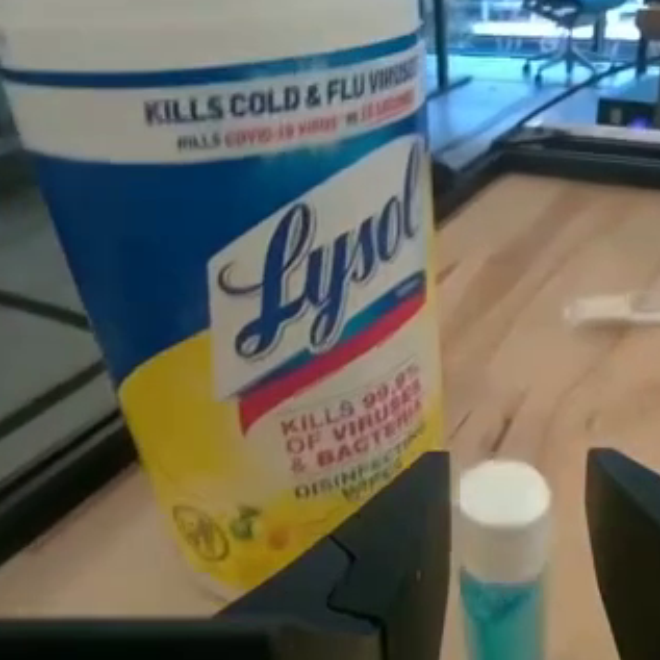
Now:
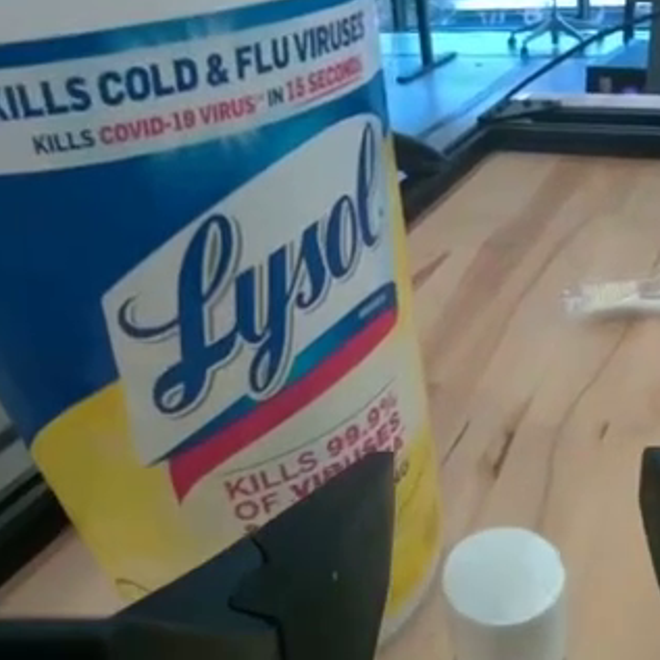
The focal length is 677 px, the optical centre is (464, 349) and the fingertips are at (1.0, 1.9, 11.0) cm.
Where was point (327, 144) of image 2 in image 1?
[385, 156]
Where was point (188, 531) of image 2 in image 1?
[247, 461]
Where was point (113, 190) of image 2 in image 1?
[228, 180]
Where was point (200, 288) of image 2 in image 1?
[282, 259]
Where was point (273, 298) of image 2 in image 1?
[335, 272]
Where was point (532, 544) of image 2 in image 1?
[527, 471]
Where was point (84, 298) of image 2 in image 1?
[189, 262]
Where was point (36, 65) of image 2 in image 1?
[189, 86]
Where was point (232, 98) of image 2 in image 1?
[321, 117]
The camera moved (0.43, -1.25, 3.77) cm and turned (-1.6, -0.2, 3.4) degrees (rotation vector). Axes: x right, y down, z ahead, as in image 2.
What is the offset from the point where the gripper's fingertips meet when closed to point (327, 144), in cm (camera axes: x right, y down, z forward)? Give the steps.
Same point in image 1: (385, 156)
Lens distortion: small
Corrected for the turn = (385, 156) rotated by (1.6, 0.2, -3.4) degrees = (375, 141)
Parallax in x = 375 - 327 = 48 px
Pixels from centre = 375 - 464 = -89 px
Depth = (focal length × move right - pixels from centre × move ahead) / parallax = (677 × 0.43 - (-89) × 3.77) / 48 = (291.11 - (-335.53)) / 48 = 626.64 / 48 = 13.1 cm
Right of the camera = (x - centre x) × depth / focal length = (327 - 464) × 13.1 / 677 = -2.7 cm
Down from the camera = (y - centre y) × depth / focal length = (144 - 349) × 13.1 / 677 = -4.0 cm
Offset = (right, down, depth) - fingertips = (-2.7, -4.0, 13.1) - (1.0, 1.9, 11.0) = (-3.7, -5.9, 2.1) cm
Is that point where the fingertips would close? no
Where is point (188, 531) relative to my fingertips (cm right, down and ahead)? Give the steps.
Same point in image 1: (247, 461)
Lens distortion: small
Corrected for the turn = (247, 461) rotated by (1.6, 0.2, -3.4) degrees = (257, 454)
Parallax in y = 454 - 531 = -77 px
Pixels from centre = 454 - 349 = 105 px
Depth = (focal length × move down - pixels from centre × move ahead) / parallax = (677 × (-1.25) - 105 × 3.77) / (-77) = (-846.25 - 395.85) / (-77) = -1242.1 / (-77) = 16.1 cm
Right of the camera = (x - centre x) × depth / focal length = (188 - 464) × 16.1 / 677 = -6.6 cm
Down from the camera = (y - centre y) × depth / focal length = (531 - 349) × 16.1 / 677 = 4.3 cm
Offset = (right, down, depth) - fingertips = (-6.6, 4.3, 16.1) - (1.0, 1.9, 11.0) = (-7.6, 2.4, 5.1) cm
Is that point where the fingertips would close? no
